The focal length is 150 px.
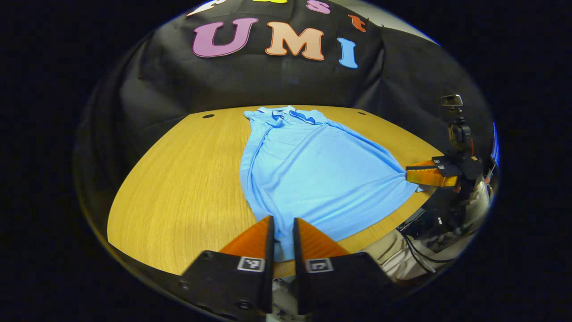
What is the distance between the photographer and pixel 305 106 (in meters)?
0.688

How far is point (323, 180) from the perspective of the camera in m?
0.212

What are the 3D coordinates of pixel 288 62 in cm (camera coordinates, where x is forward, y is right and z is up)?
(54.4, 1.0, 57.6)

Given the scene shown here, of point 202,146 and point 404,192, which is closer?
point 404,192

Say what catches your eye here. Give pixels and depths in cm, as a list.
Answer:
- wooden table (178, 188): 17.7 cm
- light blue polo shirt (313, 170): 23.2 cm

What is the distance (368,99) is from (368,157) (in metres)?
0.839

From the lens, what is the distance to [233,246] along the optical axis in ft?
0.274

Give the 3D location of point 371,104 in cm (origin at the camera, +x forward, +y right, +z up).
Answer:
(83.3, 63.2, 50.3)

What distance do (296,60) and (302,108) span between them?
31.6 cm

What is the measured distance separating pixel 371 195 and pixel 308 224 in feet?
0.373

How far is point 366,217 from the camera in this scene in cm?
15.1

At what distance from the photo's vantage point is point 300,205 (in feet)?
0.558

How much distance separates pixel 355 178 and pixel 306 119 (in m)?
0.294

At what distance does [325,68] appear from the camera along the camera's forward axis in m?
0.603

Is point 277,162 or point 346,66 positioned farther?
point 346,66

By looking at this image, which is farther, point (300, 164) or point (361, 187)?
point (300, 164)

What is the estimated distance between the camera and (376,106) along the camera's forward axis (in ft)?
2.793

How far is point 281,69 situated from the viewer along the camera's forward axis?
56.2cm
